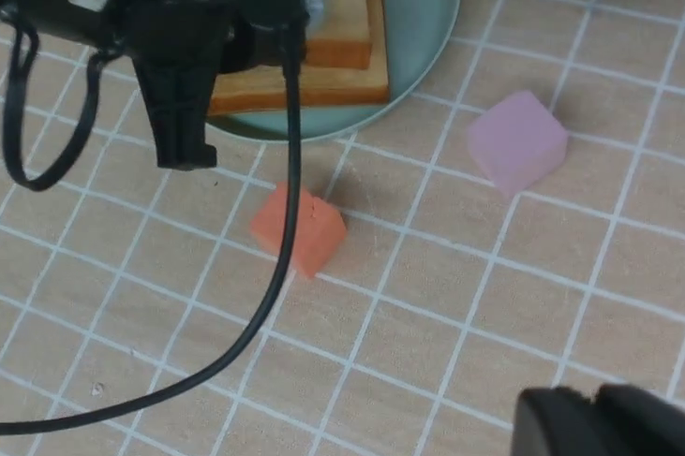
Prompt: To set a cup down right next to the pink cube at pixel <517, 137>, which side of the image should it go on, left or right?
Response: right

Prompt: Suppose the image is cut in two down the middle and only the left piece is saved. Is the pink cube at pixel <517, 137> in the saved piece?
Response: no

